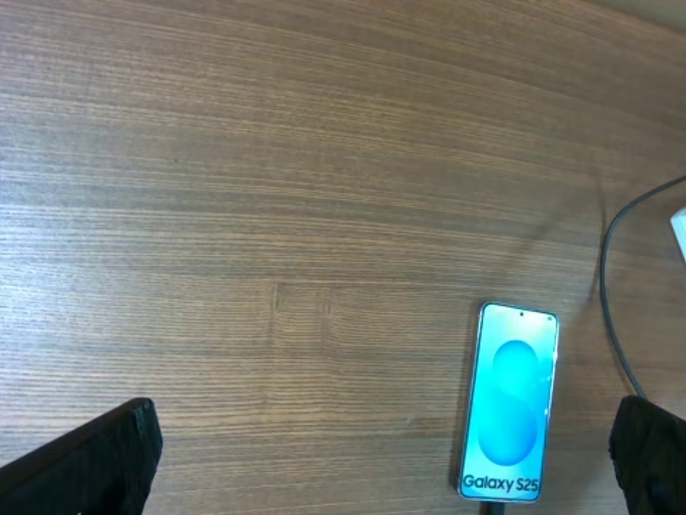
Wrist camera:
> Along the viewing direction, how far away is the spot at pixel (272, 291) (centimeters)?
Approximately 32.9 centimeters.
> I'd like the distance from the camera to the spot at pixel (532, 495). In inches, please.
13.4 inches from the camera.
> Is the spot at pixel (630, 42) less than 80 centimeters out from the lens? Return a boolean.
true
